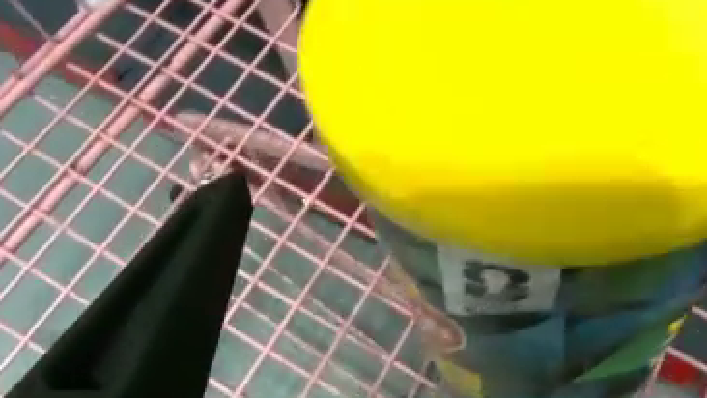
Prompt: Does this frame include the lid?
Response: yes

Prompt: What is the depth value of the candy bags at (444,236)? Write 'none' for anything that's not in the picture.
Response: none

